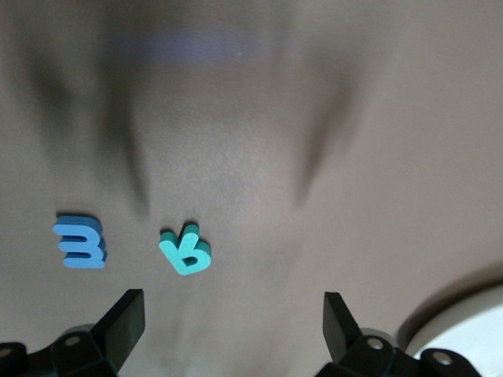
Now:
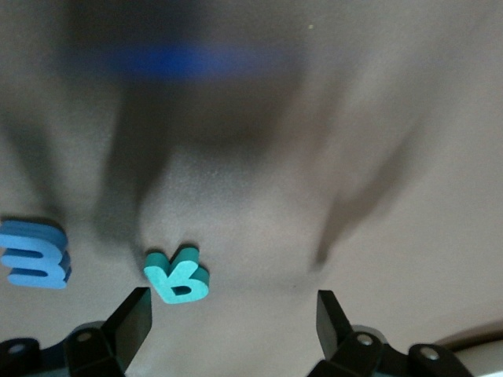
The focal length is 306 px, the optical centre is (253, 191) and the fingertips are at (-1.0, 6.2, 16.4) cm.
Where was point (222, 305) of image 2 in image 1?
[225, 272]
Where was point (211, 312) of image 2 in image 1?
[218, 282]
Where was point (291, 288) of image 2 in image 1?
[279, 255]
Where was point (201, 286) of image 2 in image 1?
[204, 255]
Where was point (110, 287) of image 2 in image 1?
[136, 263]
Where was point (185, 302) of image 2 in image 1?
[195, 272]
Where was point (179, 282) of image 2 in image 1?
[187, 253]
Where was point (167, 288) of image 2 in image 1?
[178, 260]
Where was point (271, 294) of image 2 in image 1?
[263, 261]
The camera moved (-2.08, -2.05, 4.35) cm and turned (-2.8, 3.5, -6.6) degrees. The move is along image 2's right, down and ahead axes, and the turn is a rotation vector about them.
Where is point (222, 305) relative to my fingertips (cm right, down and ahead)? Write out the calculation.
Same point in image 1: (225, 272)
Lens distortion: small
Without the rotation = (225, 272) rotated by (2.8, -3.5, 6.6) degrees = (198, 252)
Disparity in y = 252 - 305 = -53 px
Pixels from centre = 252 - 191 = 61 px
Depth = (focal length × move down - pixels from centre × move ahead) / disparity = (306 × (-2.05) - 61 × 4.35) / (-53) = (-627.3 - 265.35) / (-53) = -892.65 / (-53) = 16.8 cm
Right of the camera = (x - centre x) × depth / focal length = (222 - 253) × 16.8 / 306 = -1.7 cm
Down from the camera = (y - centre y) × depth / focal length = (305 - 191) × 16.8 / 306 = 6.3 cm
From the fingertips = (right, down, depth) - fingertips = (-1.7, 6.3, 16.8) - (-1.0, 6.2, 16.4) = (-0.7, 0.1, 0.4) cm
Would the fingertips close on that exact spot? yes
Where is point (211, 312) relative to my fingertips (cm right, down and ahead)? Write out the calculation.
Same point in image 1: (218, 282)
Lens distortion: small
Without the rotation = (218, 282) rotated by (2.8, -3.5, 6.6) degrees = (190, 261)
Disparity in y = 261 - 312 = -51 px
Pixels from centre = 261 - 191 = 70 px
Depth = (focal length × move down - pixels from centre × move ahead) / disparity = (306 × (-2.05) - 70 × 4.35) / (-51) = (-627.3 - 304.5) / (-51) = -931.8 / (-51) = 18.3 cm
Right of the camera = (x - centre x) × depth / focal length = (211 - 253) × 18.3 / 306 = -2.5 cm
Down from the camera = (y - centre y) × depth / focal length = (312 - 191) × 18.3 / 306 = 7.2 cm
From the fingertips = (right, down, depth) - fingertips = (-2.5, 7.2, 18.3) - (-1.0, 6.2, 16.4) = (-1.5, 1.0, 1.9) cm
Would the fingertips close on that exact spot? no
